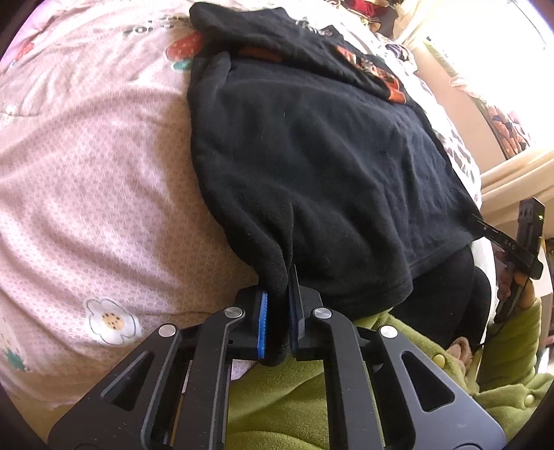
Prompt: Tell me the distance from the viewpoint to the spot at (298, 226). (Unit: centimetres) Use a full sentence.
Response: Along the camera's viewing axis, the spot at (298, 226) is 12.6 centimetres out.

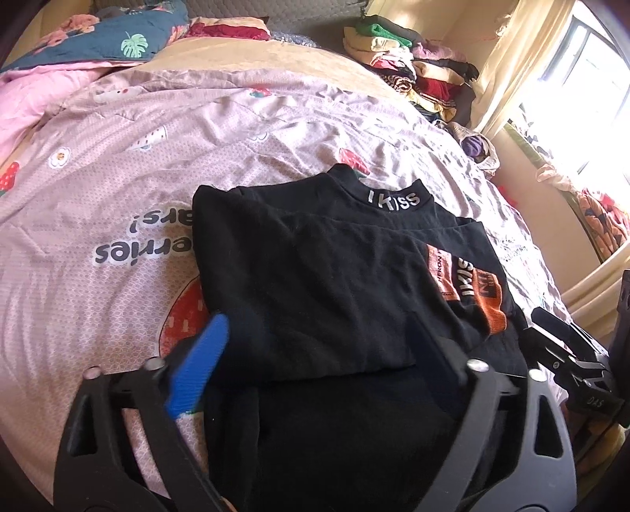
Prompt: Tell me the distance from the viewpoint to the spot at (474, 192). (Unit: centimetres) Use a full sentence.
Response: Along the camera's viewing axis, the spot at (474, 192) is 47.4 centimetres out.

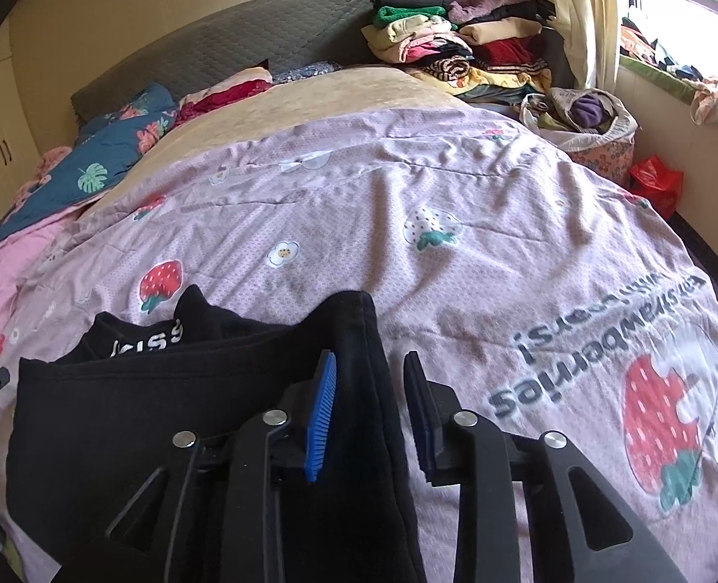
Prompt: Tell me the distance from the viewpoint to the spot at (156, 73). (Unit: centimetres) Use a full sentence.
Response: Along the camera's viewing axis, the spot at (156, 73) is 115.9 centimetres out.

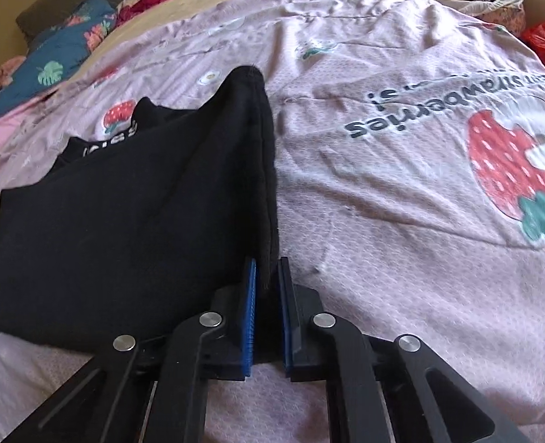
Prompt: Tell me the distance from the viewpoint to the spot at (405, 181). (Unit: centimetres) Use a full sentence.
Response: Along the camera's viewing axis, the spot at (405, 181) is 15.7 centimetres out.

